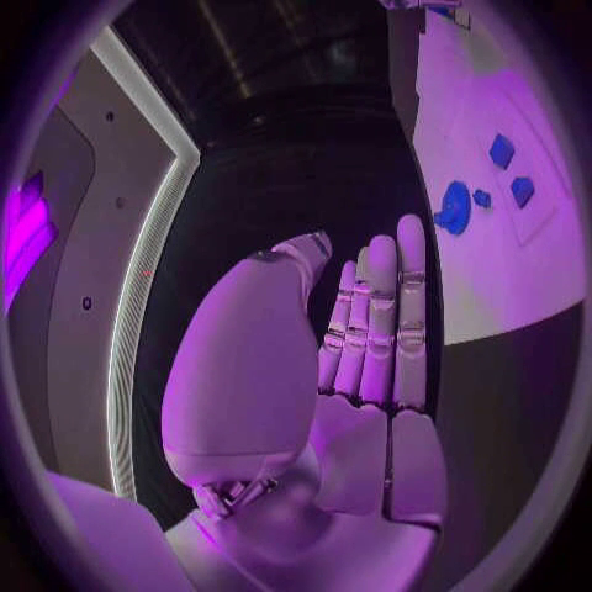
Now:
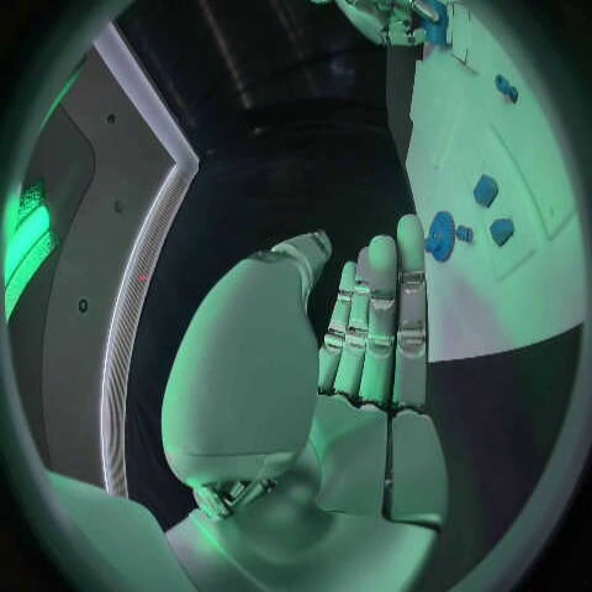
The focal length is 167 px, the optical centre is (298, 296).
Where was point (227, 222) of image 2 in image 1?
[229, 213]
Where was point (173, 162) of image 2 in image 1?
[173, 156]
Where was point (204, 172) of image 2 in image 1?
[205, 164]
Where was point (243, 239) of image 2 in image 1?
[246, 229]
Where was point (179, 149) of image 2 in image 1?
[179, 143]
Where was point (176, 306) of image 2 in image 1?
[180, 300]
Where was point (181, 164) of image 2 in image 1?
[182, 158]
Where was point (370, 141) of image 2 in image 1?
[373, 125]
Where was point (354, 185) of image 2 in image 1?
[358, 169]
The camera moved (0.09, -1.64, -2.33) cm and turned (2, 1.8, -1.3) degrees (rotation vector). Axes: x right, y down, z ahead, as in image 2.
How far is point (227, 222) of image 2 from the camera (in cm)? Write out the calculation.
Same point in image 1: (229, 213)
Lens distortion: too large to triangulate
Depth by eye ≈ 93.1 cm
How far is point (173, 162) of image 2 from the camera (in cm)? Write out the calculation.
Same point in image 1: (173, 156)
Lens distortion: too large to triangulate
Depth by eye ≈ 112.5 cm
